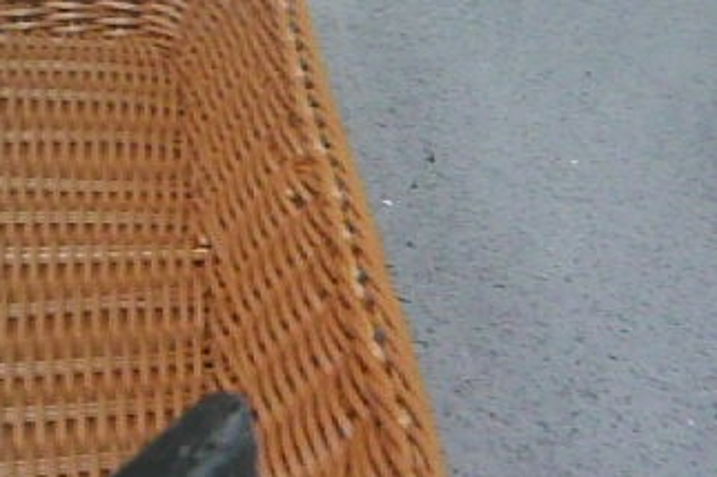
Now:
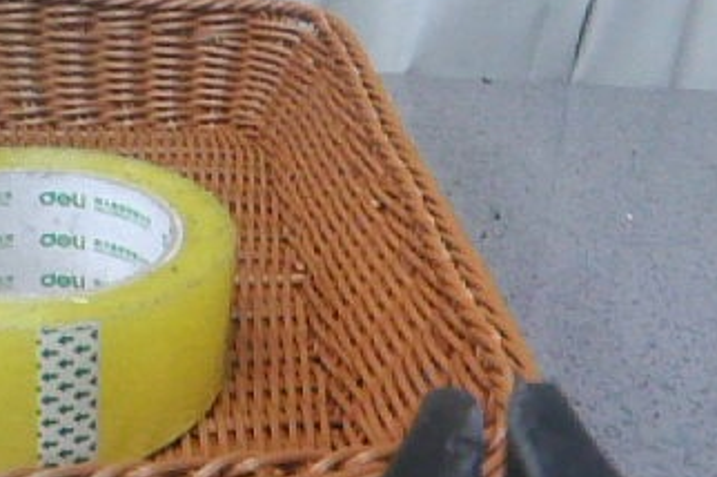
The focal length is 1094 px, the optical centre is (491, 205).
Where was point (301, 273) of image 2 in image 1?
[205, 248]
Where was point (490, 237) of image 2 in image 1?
[421, 187]
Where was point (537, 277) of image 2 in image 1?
[467, 241]
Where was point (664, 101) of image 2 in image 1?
[628, 3]
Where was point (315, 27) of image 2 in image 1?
out of view
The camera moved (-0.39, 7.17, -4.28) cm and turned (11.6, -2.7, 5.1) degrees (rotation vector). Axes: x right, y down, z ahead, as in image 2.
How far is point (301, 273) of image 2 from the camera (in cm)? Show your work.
Match in image 1: (205, 248)
Lens distortion: small
With the camera's turn undone = (205, 248) rotated by (-11.6, 2.7, -5.1) degrees = (267, 497)
Parallax in y = 497 - 273 = 224 px
Pixels from centre = 497 - 205 = 292 px
Depth = (focal length · move down - pixels from centre · move ahead) / parallax = (1094 · 7.17 - 292 · (-4.28)) / 224 = (7843.98 - (-1249.76)) / 224 = 9093.74 / 224 = 40.6 cm
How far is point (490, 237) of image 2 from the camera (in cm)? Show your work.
Match in image 1: (421, 187)
Lens distortion: small
With the camera's turn undone = (421, 187) rotated by (-11.6, 2.7, -5.1) degrees = (481, 415)
Parallax in y = 415 - 237 = 178 px
Pixels from centre = 415 - 205 = 210 px
Depth = (focal length · move down - pixels from centre · move ahead) / parallax = (1094 · 7.17 - 210 · (-4.28)) / 178 = (7843.98 - (-898.8)) / 178 = 8742.78 / 178 = 49.1 cm
